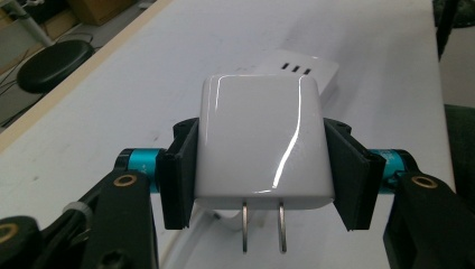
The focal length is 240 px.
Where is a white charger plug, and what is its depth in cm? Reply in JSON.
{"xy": [262, 165], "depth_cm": 9.0}
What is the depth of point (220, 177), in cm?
8.9
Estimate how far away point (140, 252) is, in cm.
4.7
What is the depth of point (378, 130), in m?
0.251
